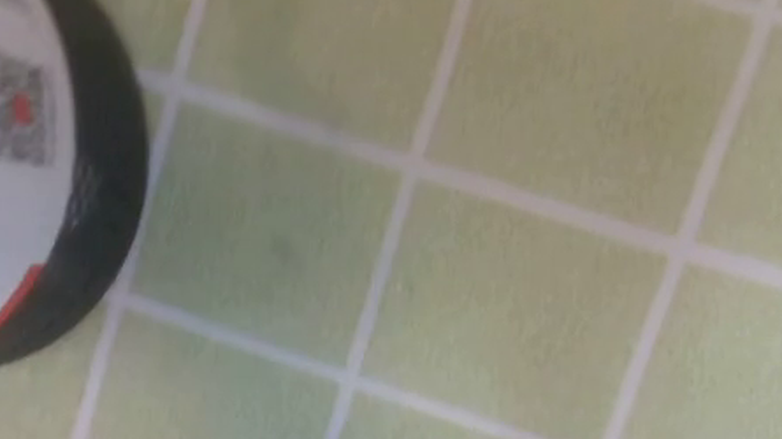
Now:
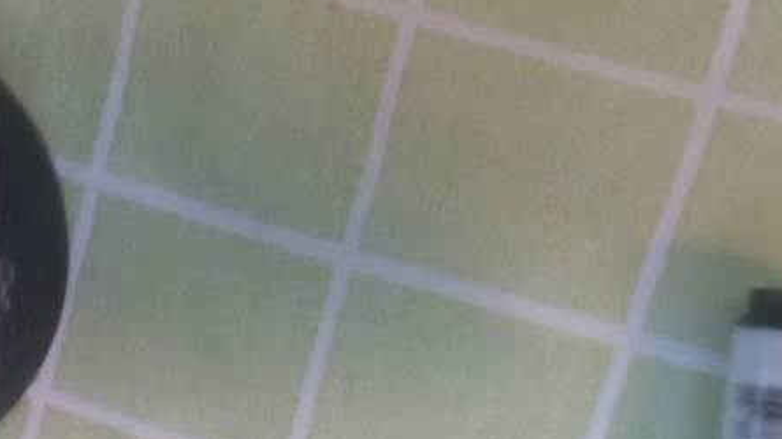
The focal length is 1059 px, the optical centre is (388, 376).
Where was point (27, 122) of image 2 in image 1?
[112, 33]
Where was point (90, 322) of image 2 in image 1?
[166, 229]
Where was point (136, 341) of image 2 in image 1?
[209, 248]
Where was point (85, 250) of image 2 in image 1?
[162, 160]
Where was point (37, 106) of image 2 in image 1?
[119, 21]
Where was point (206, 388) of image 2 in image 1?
[275, 294]
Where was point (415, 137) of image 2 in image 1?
[482, 53]
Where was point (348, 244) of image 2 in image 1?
[414, 156]
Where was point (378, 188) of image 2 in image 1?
[445, 102]
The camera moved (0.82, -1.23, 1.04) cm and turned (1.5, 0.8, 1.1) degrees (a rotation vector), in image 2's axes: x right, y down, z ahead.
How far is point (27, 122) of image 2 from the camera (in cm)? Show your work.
Match in image 1: (112, 33)
Lens distortion: small
Corrected for the turn = (112, 33) rotated by (-1.5, -0.8, -1.1) degrees = (92, 68)
Parallax in x = 92 - 27 = 65 px
Pixels from centre = 92 - 388 = -296 px
Depth = (focal length * move right - pixels from centre * move ahead) / parallax = (1059 * 0.82 - (-296) * 1.04) / 65 = (868.38 - (-307.84)) / 65 = 1176.22 / 65 = 18.1 cm
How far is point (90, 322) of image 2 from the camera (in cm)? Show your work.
Match in image 1: (166, 229)
Lens distortion: small
Corrected for the turn = (166, 229) rotated by (-1.5, -0.8, -1.1) degrees = (149, 261)
Parallax in y = 261 - 322 = -61 px
Pixels from centre = 261 - 376 = -115 px
Depth = (focal length * move down - pixels from centre * move ahead) / parallax = (1059 * (-1.23) - (-115) * 1.04) / (-61) = (-1302.57 - (-119.6)) / (-61) = -1182.97 / (-61) = 19.4 cm
